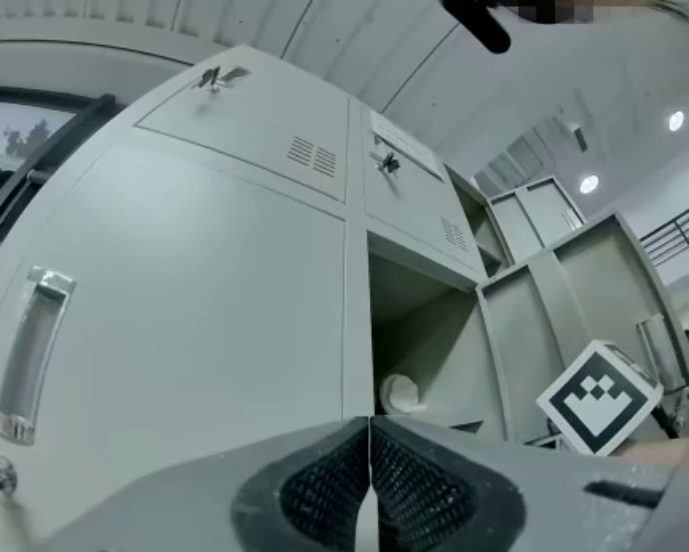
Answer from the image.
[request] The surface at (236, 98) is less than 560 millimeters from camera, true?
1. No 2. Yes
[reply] 2
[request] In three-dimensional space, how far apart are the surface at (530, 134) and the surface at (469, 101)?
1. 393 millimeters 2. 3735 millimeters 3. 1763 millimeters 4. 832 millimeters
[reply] 2
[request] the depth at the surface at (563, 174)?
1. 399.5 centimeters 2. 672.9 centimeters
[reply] 1
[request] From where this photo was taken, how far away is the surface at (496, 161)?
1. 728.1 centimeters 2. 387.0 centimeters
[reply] 2
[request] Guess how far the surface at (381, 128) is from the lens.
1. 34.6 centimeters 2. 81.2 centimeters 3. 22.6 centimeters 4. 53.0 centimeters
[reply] 4
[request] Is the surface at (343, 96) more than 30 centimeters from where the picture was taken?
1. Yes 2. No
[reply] 1
